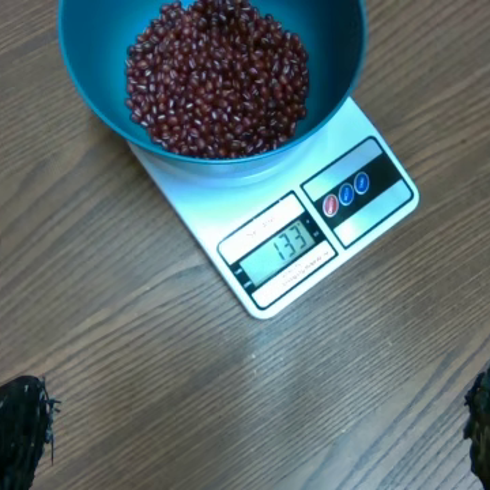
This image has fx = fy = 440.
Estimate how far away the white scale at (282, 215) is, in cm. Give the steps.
True size ≈ 15.0 cm
Opposite edges: (195, 235), (364, 114)
Size in the image = sqrt((364 - 195)^2 + (235 - 114)^2) = 208 px
Distance = focal length * true size / size in the image = 440 * 15.0 / 208 = 31.7 cm
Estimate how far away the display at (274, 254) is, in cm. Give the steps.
True size ≈ 5.1 cm
Opposite edges: (248, 274), (307, 230)
Size in the image = sqrt((307 - 248)^2 + (274 - 230)^2) = 74 px
Distance = focal length * true size / size in the image = 440 * 5.1 / 74 = 30.3 cm
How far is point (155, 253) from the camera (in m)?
0.314
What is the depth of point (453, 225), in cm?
33.6
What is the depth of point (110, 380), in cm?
29.6
